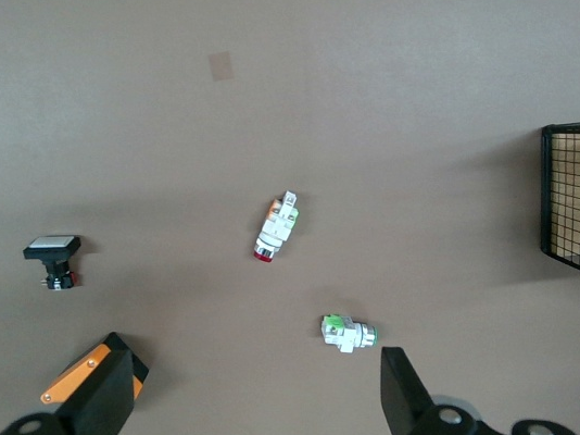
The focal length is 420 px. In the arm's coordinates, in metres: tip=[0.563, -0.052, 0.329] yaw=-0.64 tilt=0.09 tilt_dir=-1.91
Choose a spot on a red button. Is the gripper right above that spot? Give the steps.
Red button: pixel (277, 227)
Going straight down, the gripper lands at: (268, 202)
Gap right in the picture ≈ 0.009 m
Gap up in the picture ≈ -0.022 m
Picture right, in the arm's axes = (cos(yaw), sin(yaw)) = (cos(-0.64), sin(-0.64)) = (0.802, -0.597)
Picture up, in the arm's axes = (-sin(yaw), cos(yaw)) = (0.597, 0.802)
Move = gap right × picture right + gap up × picture up = 0.009 × (0.802, -0.597) + (-0.022) × (0.597, 0.802) = (-0.006, -0.023) m
Target = tip + move = (0.563, -0.052) + (-0.006, -0.023) = (0.557, -0.075) m
Distance to move = √((-0.006)² + (-0.023)²) = 0.024 m
Lined up (within 0.02 m)? 0.024 ≥ 0.02, so no
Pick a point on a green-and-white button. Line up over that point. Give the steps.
Green-and-white button: pixel (348, 333)
Going straight down, the gripper lands at: (268, 202)
Gap right in the picture ≈ 0.087 m
Gap up in the picture ≈ -0.149 m
Picture right, in the arm's axes = (cos(yaw), sin(yaw)) = (cos(-0.64), sin(-0.64)) = (0.802, -0.597)
Picture up, in the arm's axes = (-sin(yaw), cos(yaw)) = (0.597, 0.802)
Move = gap right × picture right + gap up × picture up = 0.087 × (0.802, -0.597) + (-0.149) × (0.597, 0.802) = (-0.019, -0.171) m
Target = tip + move = (0.563, -0.052) + (-0.019, -0.171) = (0.544, -0.223) m
Distance to move = √((-0.019)² + (-0.171)²) = 0.172 m
Already lined up (within 0.02 m)? 0.172 ≥ 0.02, so no
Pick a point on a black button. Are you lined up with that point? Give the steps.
Black button: pixel (52, 259)
Going straight down, the gripper lands at: (268, 202)
Gap right in the picture ≈ -0.241 m
Gap up in the picture ≈ -0.050 m
Picture right, in the arm's axes = (cos(yaw), sin(yaw)) = (cos(-0.64), sin(-0.64)) = (0.802, -0.597)
Picture up, in the arm's axes = (-sin(yaw), cos(yaw)) = (0.597, 0.802)
Move = gap right × picture right + gap up × picture up = -0.241 × (0.802, -0.597) + (-0.050) × (0.597, 0.802) = (-0.223, 0.104) m
Target = tip + move = (0.563, -0.052) + (-0.223, 0.104) = (0.340, 0.052) m
Distance to move = √((-0.223)² + 0.104²) = 0.246 m
Lined up (within 0.02 m)? 0.246 ≥ 0.02, so no
